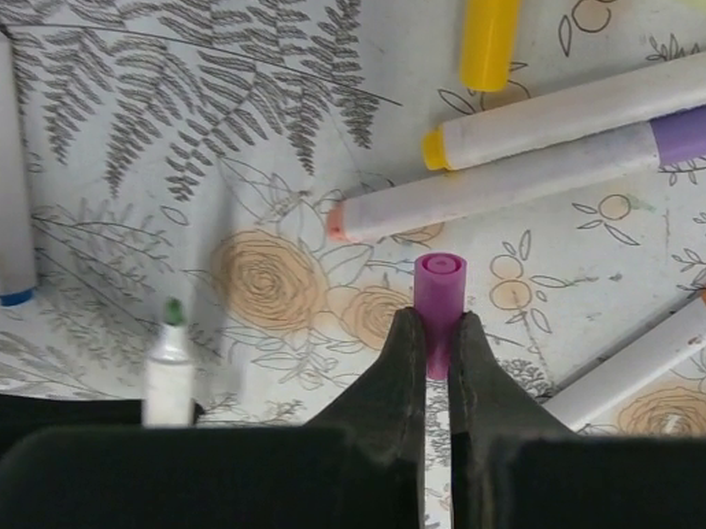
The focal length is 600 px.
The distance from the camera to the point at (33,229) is 21.8 cm.
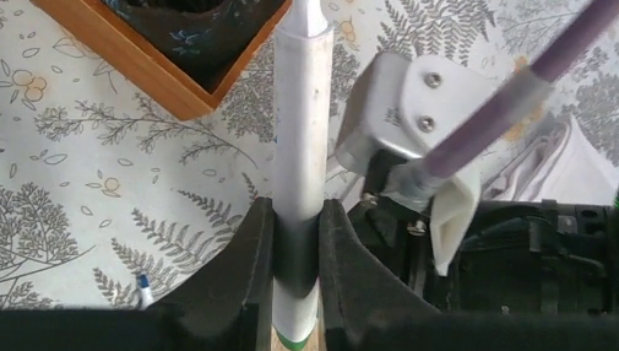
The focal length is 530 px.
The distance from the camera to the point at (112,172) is 29.3 cm.
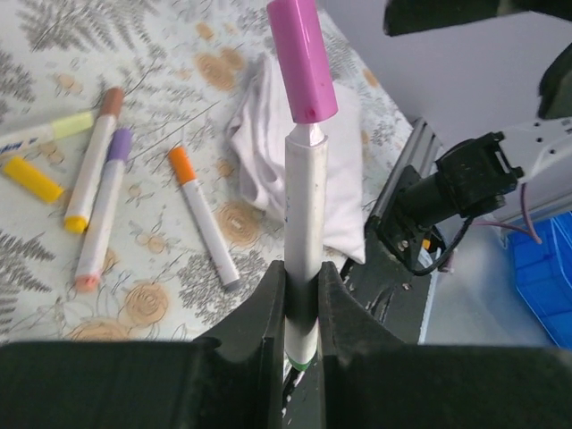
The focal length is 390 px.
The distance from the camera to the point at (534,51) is 62.9 cm.
